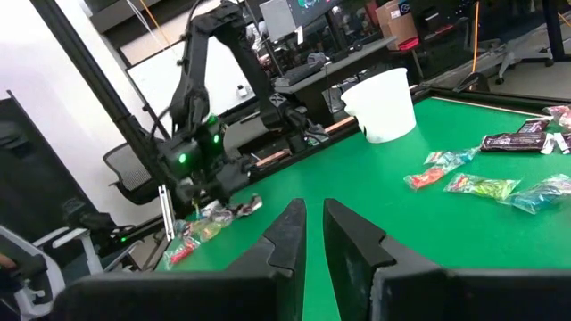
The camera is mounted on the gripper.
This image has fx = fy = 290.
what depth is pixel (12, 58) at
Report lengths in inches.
111.5 inches
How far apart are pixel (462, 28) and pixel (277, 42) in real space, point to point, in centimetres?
186.8 centimetres
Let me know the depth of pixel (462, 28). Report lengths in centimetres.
231.2 centimetres
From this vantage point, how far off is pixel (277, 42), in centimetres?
334.1 centimetres
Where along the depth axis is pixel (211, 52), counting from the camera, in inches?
128.4 inches
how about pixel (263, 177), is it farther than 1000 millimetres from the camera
no
